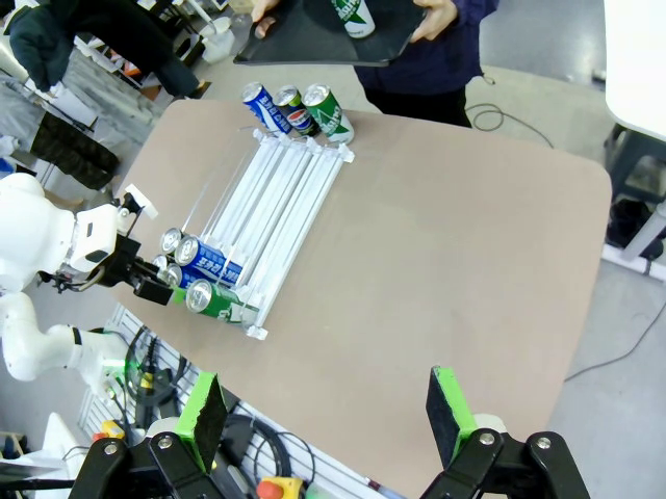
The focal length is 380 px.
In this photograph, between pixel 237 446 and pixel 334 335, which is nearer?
pixel 334 335

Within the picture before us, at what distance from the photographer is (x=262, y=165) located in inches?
30.28

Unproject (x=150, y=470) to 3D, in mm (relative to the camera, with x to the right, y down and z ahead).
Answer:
(-59, 67, 98)

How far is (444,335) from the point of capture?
1.741ft

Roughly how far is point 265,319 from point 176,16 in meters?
3.31

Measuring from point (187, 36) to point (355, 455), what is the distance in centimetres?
342.2

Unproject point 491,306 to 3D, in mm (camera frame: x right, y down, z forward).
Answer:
(229, 67, 516)

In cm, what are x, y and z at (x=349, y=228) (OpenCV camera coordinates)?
(2.6, -5.5, 64.8)

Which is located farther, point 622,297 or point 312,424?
point 622,297

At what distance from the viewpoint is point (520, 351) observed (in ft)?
1.57

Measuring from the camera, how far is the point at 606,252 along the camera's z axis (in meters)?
1.20

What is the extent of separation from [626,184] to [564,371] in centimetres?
117.8

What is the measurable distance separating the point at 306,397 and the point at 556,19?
2341mm

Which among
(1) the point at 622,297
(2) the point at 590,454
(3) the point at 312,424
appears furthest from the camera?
(1) the point at 622,297

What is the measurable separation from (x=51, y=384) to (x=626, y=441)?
3.59m

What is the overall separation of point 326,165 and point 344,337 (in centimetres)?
32.1

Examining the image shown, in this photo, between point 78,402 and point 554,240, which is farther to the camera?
point 78,402

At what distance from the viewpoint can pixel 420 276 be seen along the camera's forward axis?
57.4cm

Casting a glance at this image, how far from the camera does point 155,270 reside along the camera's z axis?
1.796ft

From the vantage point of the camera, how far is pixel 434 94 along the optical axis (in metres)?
0.86

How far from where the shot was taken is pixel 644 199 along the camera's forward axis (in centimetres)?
113.0

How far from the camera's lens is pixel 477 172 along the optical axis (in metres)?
0.59

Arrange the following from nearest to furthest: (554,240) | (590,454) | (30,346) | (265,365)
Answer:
(554,240) < (265,365) < (30,346) < (590,454)
